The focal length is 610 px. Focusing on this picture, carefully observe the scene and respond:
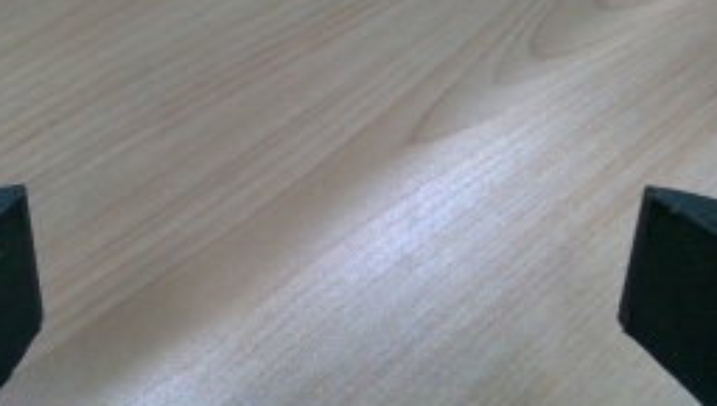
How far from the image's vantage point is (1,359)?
69 mm

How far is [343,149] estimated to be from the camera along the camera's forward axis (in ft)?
0.507

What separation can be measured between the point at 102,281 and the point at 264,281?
38 millimetres

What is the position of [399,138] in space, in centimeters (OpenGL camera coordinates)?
(1.0, 1.6, -15.6)

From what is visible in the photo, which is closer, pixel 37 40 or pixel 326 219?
pixel 326 219

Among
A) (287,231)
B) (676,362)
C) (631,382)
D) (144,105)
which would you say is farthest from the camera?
(144,105)

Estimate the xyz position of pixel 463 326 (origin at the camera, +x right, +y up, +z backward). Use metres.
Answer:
(0.020, -0.024, -0.126)

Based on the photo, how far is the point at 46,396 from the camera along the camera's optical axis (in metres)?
0.117

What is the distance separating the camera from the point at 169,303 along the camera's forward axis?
0.129 m

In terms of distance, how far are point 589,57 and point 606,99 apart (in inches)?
0.64

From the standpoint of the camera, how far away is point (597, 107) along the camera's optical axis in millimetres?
161

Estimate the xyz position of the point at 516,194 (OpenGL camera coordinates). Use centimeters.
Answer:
(3.5, 0.2, -14.5)

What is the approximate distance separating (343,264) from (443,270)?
0.021 m

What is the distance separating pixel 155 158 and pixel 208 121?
0.018 m

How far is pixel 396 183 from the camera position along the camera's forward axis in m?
0.148

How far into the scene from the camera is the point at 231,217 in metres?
0.143

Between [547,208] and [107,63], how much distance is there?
0.434 ft

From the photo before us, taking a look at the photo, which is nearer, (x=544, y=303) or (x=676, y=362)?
(x=676, y=362)

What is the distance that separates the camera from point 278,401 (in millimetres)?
117

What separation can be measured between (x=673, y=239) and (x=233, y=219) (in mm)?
91

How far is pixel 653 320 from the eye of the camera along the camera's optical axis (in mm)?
94

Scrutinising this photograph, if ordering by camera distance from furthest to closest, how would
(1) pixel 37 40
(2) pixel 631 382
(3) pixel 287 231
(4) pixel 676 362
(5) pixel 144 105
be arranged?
1. (1) pixel 37 40
2. (5) pixel 144 105
3. (3) pixel 287 231
4. (2) pixel 631 382
5. (4) pixel 676 362

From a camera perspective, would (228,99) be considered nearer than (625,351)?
No
